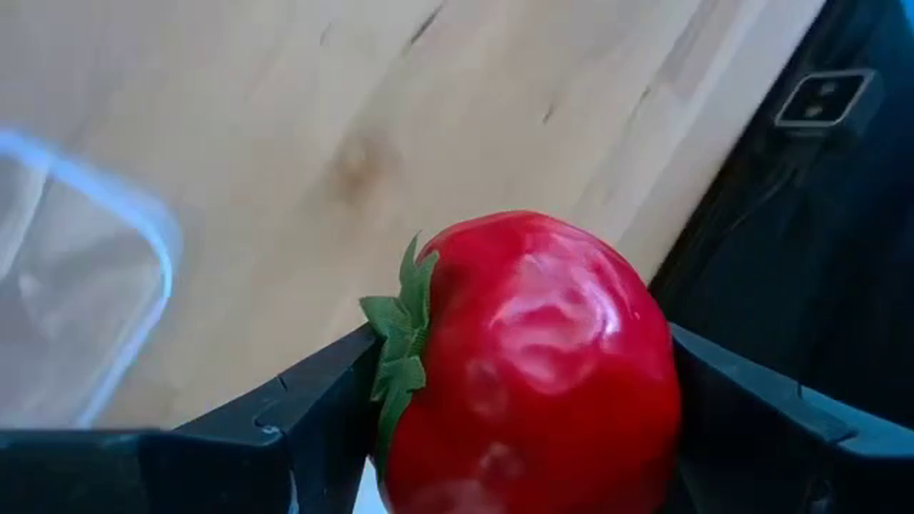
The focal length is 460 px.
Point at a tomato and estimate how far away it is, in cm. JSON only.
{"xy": [529, 363], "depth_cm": 7.2}
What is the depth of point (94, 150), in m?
0.203
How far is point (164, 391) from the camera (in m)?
0.237
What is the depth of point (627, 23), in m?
0.287
